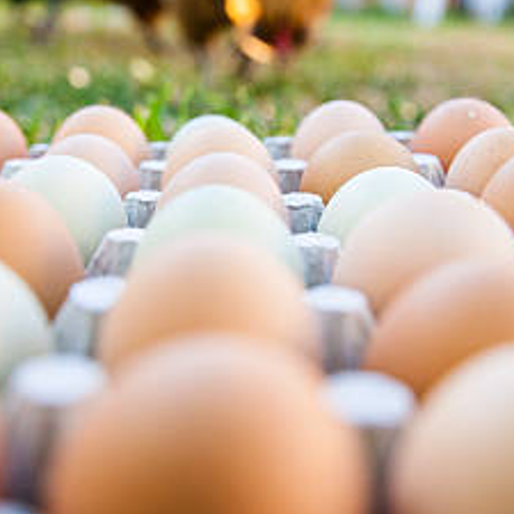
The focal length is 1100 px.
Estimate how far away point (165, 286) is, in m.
0.232
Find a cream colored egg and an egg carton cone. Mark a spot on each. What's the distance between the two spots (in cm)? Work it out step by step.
Cream colored egg: pixel (206, 300), depth ≈ 22.7 cm
Egg carton cone: pixel (42, 414), depth ≈ 20.6 cm
Gap in the image plane ≈ 3.6 cm
Depth gap = 22.7 - 20.6 = 2.1 cm
Straight-line distance = sqrt(gap in the image plane^2 + depth gap^2) = sqrt(3.6^2 + 2.1^2) = 4.2 cm
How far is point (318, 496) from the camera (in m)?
0.178
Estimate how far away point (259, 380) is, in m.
0.183
